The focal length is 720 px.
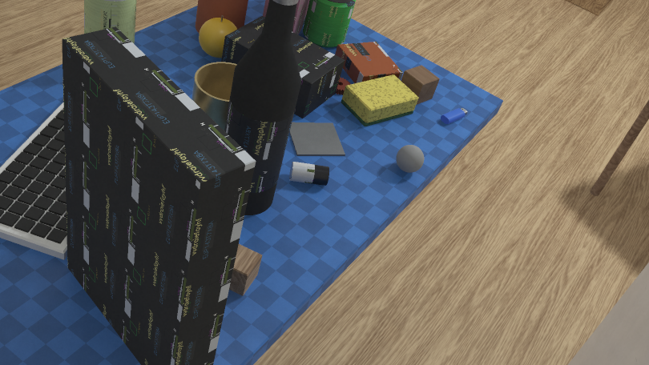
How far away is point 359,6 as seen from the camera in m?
2.770

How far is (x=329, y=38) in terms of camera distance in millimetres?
1220

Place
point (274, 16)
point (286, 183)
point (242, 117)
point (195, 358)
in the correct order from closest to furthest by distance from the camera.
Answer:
1. point (195, 358)
2. point (274, 16)
3. point (242, 117)
4. point (286, 183)

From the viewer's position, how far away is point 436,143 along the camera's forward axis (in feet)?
3.617

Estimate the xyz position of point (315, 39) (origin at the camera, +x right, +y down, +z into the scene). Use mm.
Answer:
(-16, -244, 1224)

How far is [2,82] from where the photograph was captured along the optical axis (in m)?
1.980

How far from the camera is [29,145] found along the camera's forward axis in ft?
2.893

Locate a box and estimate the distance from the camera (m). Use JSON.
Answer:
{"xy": [150, 205], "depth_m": 0.573}

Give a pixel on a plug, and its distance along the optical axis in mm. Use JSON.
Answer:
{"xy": [453, 115], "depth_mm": 1149}

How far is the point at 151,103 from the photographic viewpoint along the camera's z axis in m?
0.553

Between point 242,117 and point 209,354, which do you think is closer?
point 209,354

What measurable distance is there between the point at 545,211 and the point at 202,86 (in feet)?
4.543

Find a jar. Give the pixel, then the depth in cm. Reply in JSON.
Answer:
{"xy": [329, 14], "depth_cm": 118.8}

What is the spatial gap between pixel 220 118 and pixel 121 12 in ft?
0.677

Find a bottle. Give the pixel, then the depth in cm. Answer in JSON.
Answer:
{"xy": [267, 96], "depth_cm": 77.8}

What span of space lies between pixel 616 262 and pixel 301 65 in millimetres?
1320

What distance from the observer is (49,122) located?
36.20 inches

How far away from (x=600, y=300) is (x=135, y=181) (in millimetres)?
1588

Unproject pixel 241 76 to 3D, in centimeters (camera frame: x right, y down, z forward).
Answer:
(-9.0, -11.6, 78.3)

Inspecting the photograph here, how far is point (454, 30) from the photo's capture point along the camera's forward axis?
9.194 ft

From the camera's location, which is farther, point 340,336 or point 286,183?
point 340,336
